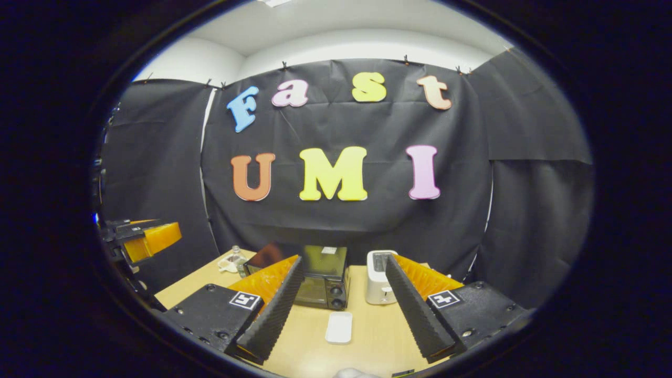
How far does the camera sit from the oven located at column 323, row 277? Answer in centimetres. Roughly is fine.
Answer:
43 cm
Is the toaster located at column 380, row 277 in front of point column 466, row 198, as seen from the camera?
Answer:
yes
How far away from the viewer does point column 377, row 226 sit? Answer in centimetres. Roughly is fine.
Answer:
82 cm
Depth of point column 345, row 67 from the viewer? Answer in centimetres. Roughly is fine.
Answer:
77 cm
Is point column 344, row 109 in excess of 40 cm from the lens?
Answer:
yes
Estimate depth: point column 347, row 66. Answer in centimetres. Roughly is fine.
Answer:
76 cm
